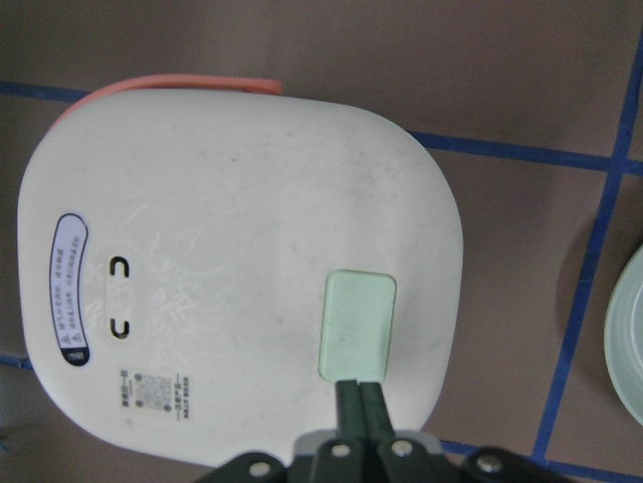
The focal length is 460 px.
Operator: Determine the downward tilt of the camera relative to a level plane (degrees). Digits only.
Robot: 76
